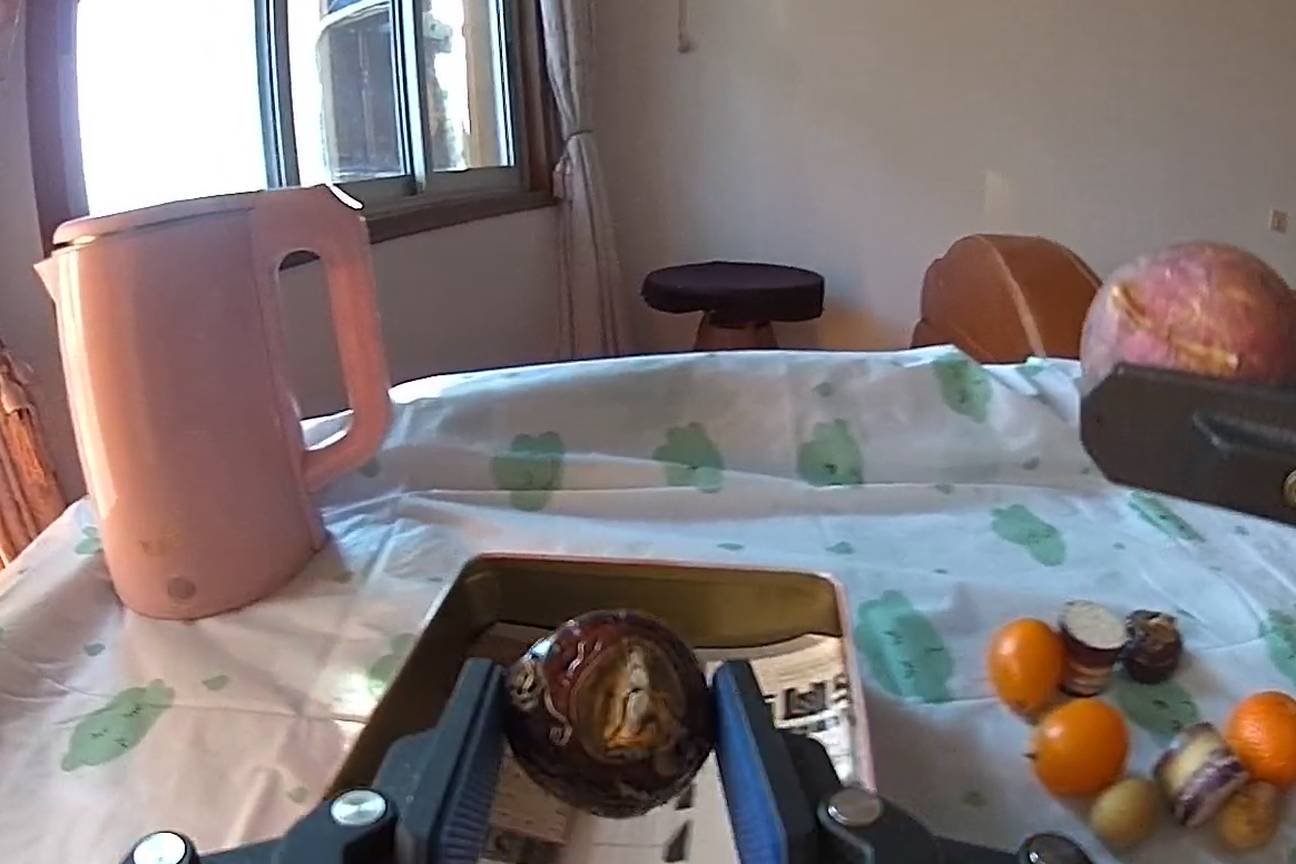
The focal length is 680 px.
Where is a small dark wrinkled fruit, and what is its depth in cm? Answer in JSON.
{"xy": [611, 723], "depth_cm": 10.3}
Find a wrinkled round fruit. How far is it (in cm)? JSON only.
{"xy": [1156, 306], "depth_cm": 7.4}
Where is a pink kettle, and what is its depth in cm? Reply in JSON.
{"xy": [203, 477], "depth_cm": 30.2}
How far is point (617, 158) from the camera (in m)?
2.35
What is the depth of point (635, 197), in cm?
240.2
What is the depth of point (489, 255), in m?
1.90
